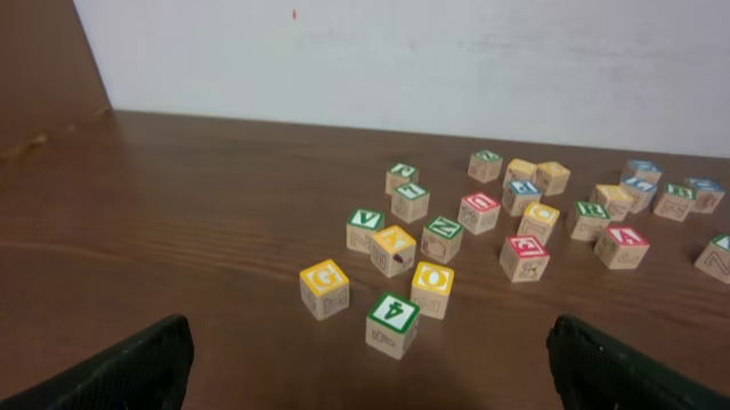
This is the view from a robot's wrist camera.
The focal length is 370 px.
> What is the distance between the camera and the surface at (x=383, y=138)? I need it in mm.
I'd estimate 586 millimeters.
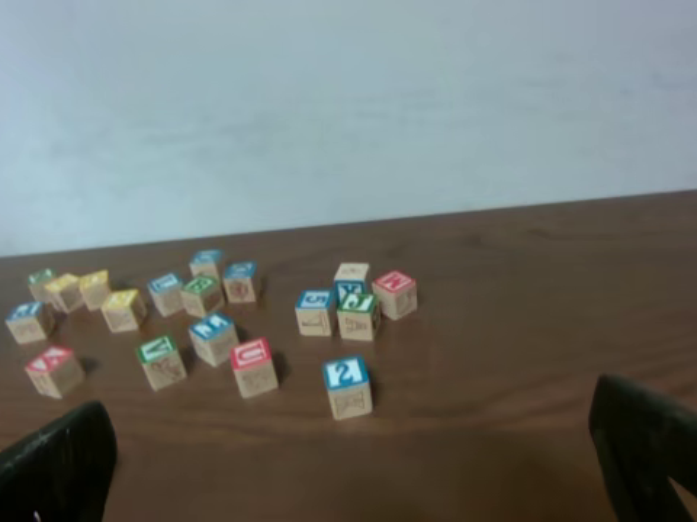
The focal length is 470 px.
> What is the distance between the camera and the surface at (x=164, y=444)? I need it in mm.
I'd estimate 339 millimeters.
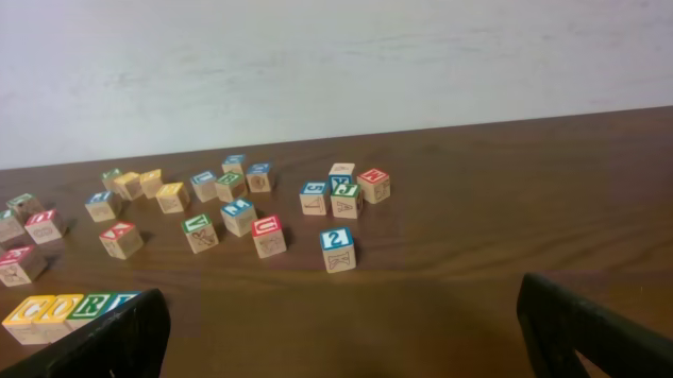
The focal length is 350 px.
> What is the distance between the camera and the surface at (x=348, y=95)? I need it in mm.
I'd estimate 581 millimeters.
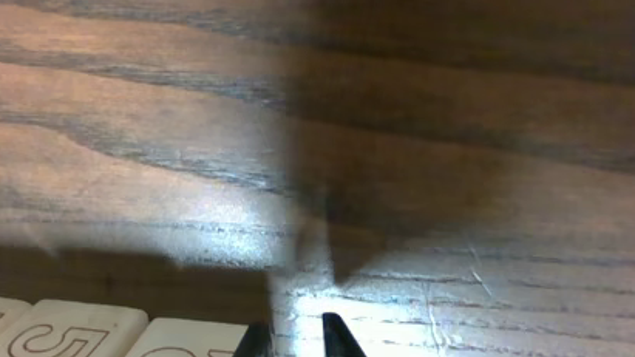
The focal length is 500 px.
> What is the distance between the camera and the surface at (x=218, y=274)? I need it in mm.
I'd estimate 111 millimeters.
